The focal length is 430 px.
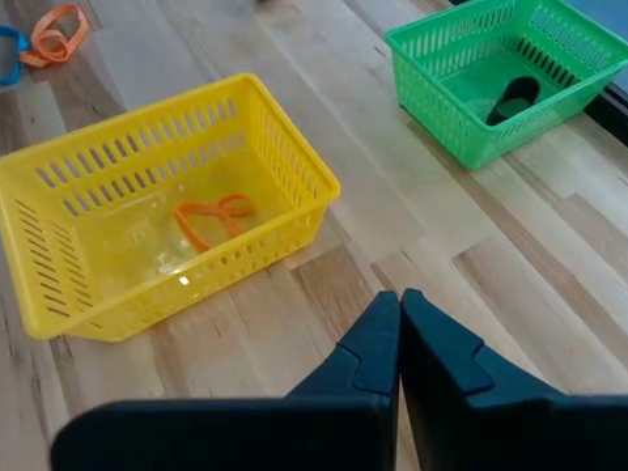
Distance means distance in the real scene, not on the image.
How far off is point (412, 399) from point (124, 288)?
8.55 inches

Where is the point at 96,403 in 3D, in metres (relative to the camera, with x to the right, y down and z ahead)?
(-0.109, 0.085, 0.228)

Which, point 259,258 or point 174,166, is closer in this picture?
point 259,258

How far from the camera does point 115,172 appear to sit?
272 millimetres

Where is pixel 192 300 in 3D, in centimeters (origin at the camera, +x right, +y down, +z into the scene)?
(-6.6, 3.6, 24.6)

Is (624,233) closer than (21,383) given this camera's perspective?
No

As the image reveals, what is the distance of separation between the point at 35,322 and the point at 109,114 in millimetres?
199

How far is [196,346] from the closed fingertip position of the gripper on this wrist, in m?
0.165

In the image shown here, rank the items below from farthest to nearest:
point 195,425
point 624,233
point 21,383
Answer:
1. point 624,233
2. point 21,383
3. point 195,425

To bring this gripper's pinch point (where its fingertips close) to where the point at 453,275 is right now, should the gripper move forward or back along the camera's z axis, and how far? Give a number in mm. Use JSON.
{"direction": "forward", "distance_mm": 148}

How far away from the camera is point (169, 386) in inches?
9.07

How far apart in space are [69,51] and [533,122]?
36.7cm

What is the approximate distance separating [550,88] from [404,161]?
5.90 inches

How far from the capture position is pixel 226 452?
0.036 meters

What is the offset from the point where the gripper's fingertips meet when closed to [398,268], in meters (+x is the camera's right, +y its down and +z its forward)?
(0.030, 0.002, 0.153)

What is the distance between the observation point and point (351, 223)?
279 mm

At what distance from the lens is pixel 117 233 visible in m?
0.278

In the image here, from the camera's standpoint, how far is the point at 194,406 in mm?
35

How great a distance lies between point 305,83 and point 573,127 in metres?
0.219

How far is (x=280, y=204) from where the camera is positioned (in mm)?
284

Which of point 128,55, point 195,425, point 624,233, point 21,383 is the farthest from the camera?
point 128,55

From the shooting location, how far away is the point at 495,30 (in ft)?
1.111

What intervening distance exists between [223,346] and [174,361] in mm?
26

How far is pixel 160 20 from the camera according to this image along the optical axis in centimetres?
40.1

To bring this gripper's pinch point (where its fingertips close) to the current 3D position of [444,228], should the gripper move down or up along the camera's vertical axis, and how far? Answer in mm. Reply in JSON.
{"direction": "up", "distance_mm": 23}

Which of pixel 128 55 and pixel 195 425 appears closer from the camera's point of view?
pixel 195 425

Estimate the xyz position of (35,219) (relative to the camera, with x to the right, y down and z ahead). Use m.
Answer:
(-0.149, -0.009, 0.247)
